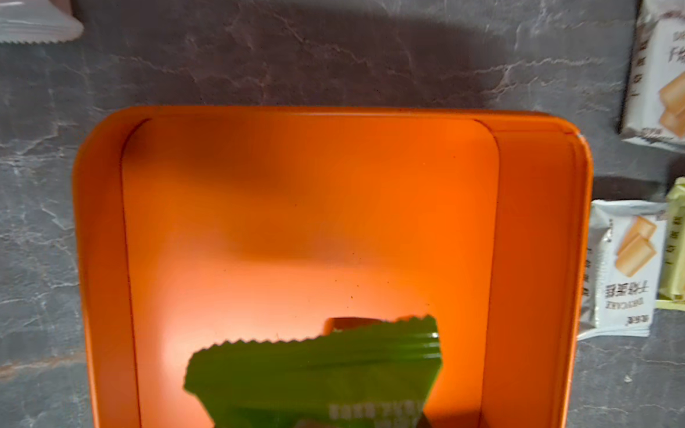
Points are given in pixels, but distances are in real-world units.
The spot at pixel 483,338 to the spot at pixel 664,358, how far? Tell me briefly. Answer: Roughly 146 mm in a straight line.
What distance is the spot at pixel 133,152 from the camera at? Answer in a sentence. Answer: I'd estimate 164 mm.
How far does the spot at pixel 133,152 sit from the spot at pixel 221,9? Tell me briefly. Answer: ~70 mm
